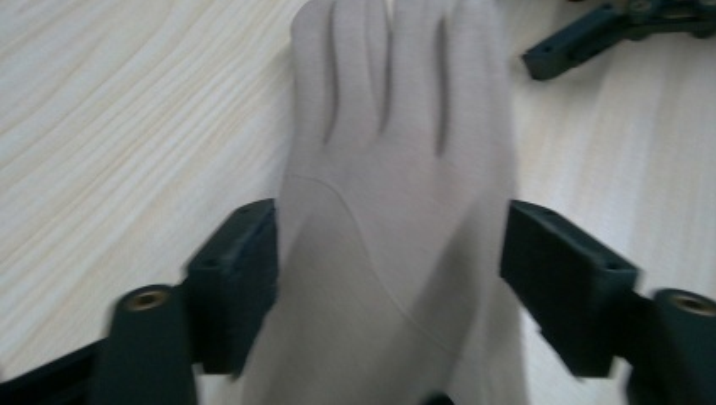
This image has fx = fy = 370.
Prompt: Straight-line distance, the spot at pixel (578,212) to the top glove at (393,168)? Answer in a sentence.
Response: The top glove at (393,168) lies at a distance from the spot at pixel (578,212) of about 8.5 centimetres.

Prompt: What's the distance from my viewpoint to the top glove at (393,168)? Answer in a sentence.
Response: From the viewpoint of this photo, the top glove at (393,168) is 16.0 centimetres away.

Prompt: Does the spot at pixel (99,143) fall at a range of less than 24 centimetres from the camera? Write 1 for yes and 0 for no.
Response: 1

